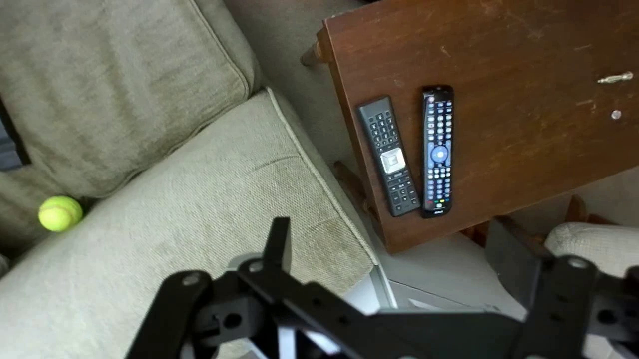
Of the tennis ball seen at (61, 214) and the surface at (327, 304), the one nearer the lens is the surface at (327, 304).
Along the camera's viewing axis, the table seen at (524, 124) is 60.0 centimetres out.
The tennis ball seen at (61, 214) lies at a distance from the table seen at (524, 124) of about 80.9 centimetres.
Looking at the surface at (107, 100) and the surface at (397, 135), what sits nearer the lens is the surface at (397, 135).
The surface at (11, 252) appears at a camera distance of 68.4 centimetres.
